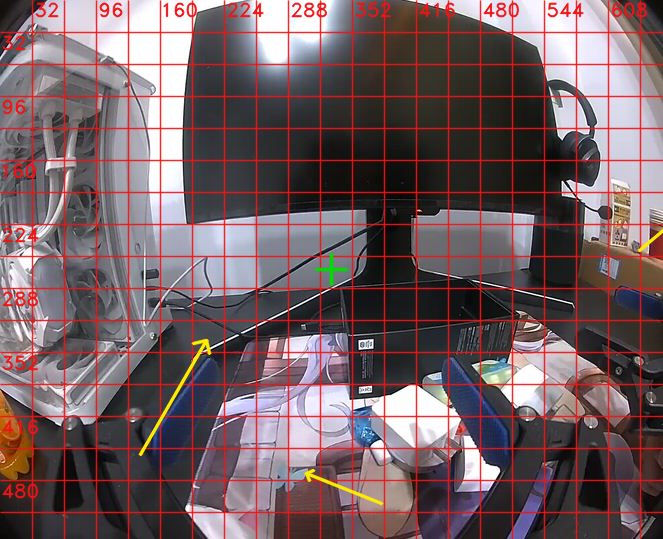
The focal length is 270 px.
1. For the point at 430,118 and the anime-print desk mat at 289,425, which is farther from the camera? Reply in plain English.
The point at 430,118 is farther.
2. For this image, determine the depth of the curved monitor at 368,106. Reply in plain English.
It's 290 mm away.
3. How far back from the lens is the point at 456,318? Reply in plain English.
I'd say 330 mm.
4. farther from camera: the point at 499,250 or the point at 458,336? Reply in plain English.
The point at 499,250 sits farther back.
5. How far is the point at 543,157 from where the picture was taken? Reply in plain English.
The depth is 314 mm.
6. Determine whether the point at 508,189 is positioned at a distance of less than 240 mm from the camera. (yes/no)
no
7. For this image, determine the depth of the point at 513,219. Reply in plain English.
I'd say 680 mm.
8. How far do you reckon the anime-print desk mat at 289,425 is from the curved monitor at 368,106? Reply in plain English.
Estimated: 359 mm.
